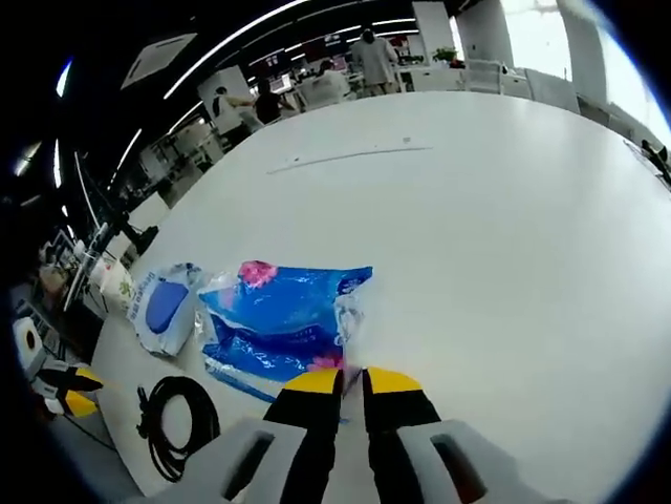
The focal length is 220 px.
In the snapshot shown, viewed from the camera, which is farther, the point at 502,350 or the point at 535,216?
the point at 535,216

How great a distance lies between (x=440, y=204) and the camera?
0.650 feet

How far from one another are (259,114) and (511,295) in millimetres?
2947

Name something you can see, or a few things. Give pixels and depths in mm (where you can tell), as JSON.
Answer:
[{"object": "pouch", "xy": [167, 305], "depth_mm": 206}, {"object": "blue packet", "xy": [283, 315]}, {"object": "cable", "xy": [178, 420]}]

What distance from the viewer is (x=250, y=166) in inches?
18.29

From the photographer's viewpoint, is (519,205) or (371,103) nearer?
(519,205)

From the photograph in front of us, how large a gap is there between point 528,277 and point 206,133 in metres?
4.65

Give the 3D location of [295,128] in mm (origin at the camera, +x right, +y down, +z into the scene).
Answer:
(-165, -428, 599)

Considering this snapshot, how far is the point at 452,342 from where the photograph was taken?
0.12 m

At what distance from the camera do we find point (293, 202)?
0.28m

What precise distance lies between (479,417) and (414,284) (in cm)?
10.2

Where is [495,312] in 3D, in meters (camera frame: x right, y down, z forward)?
(0.098, 0.032, 0.120)

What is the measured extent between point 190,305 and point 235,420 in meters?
0.13

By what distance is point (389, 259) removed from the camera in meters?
0.17

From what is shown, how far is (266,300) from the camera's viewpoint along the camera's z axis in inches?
6.90

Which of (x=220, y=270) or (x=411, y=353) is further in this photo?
(x=220, y=270)

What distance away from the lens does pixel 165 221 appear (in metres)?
0.49

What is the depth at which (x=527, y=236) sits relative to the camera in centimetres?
14.5
